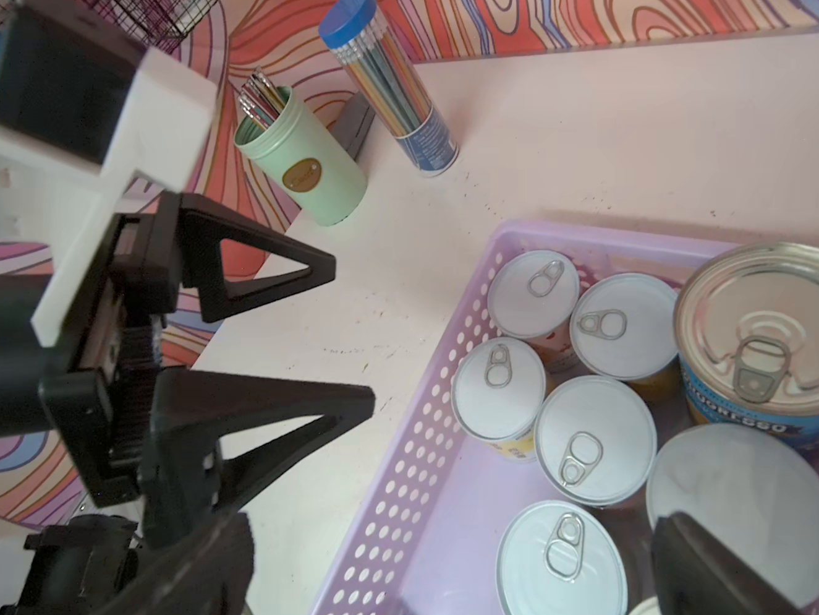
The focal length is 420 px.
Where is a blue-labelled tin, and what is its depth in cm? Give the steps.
Position in the image: (785, 323)
Edges: (758, 428), (809, 246)
Size in the image = √((809 - 758)² + (428 - 246)²) = 189 px
True size ≈ 8.9 cm
Depth = focal length × true size / size in the image = 420 × 8.9 / 189 = 19.8 cm
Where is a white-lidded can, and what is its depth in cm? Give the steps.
Position in the image: (559, 566)
Edges: (500, 599), (624, 567)
Size in the image = √((624 - 500)² + (599 - 567)²) = 128 px
True size ≈ 7.6 cm
Depth = focal length × true size / size in the image = 420 × 7.6 / 128 = 24.9 cm
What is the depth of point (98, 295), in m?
0.156
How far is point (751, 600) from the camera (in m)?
0.067
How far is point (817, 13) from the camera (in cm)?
41.4
